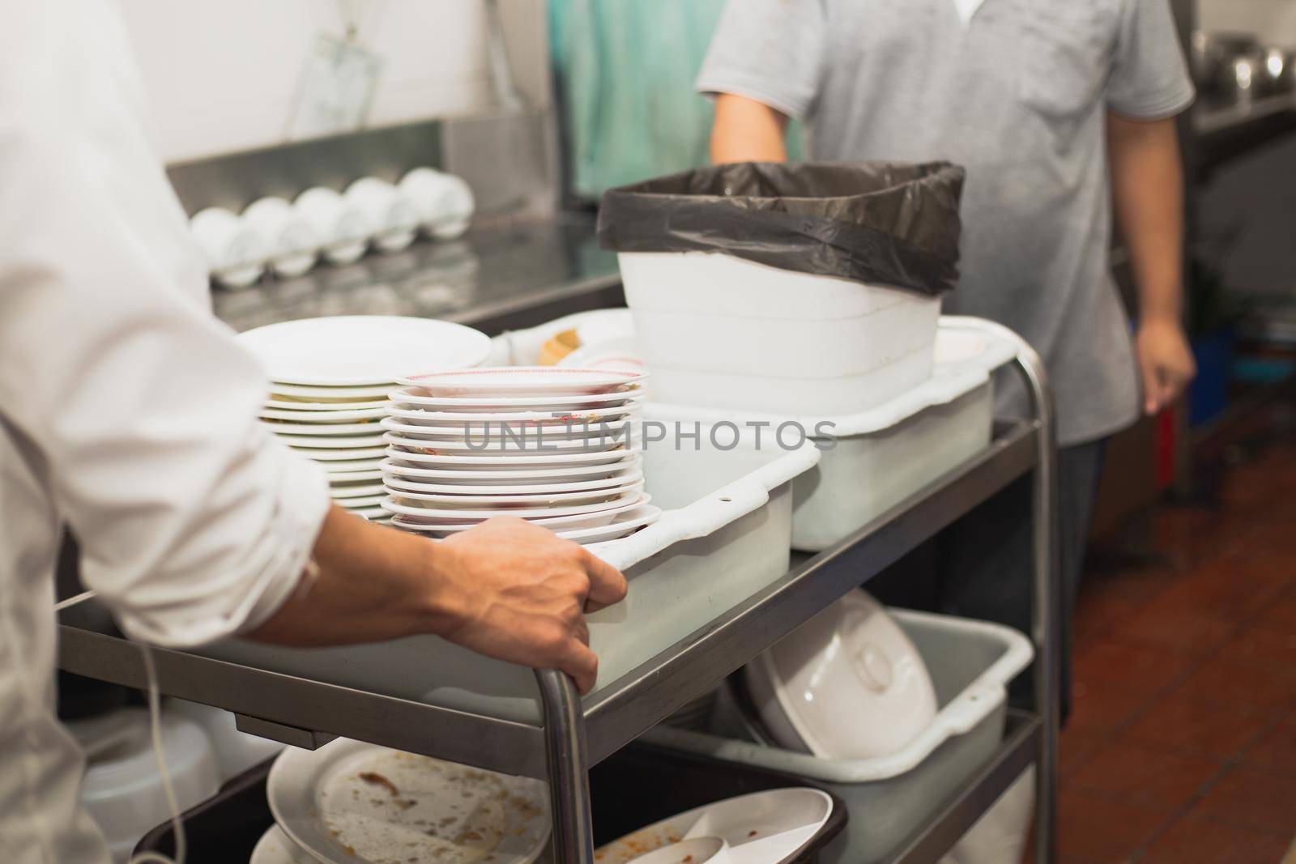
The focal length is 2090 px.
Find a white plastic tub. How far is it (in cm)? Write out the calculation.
Location: (658, 569)
Opposite edges: (198, 652), (814, 460)
Apparent size = √((814 − 198)² + (652 − 460)²) = 645 px
True size ≈ 46.6 cm
Distance from the camera = focal length × true size ÷ apparent size = 2090 × 46.6 ÷ 645 = 151.0 cm
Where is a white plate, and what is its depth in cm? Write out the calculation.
Location: (509, 487)
Opposite edges: (390, 490), (641, 479)
Apparent size = √((641 − 390)² + (490 − 479)²) = 251 px
True size ≈ 18.0 cm
Distance from the camera = focal length × true size ÷ apparent size = 2090 × 18.0 ÷ 251 = 149.9 cm
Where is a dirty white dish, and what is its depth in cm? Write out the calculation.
Location: (537, 520)
Opposite edges: (392, 522), (651, 499)
Apparent size = √((651 − 392)² + (522 − 499)²) = 260 px
True size ≈ 18.7 cm
Distance from the camera = focal length × true size ÷ apparent size = 2090 × 18.7 ÷ 260 = 150.3 cm
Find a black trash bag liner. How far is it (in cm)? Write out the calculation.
Location: (801, 219)
Opposite edges: (602, 209), (959, 224)
Apparent size = √((959 − 602)² + (224 − 209)²) = 357 px
True size ≈ 28.8 cm
Distance from the camera = focal length × true size ÷ apparent size = 2090 × 28.8 ÷ 357 = 168.6 cm
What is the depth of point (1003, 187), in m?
2.219
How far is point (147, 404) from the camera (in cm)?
118.4
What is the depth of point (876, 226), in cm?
166.6
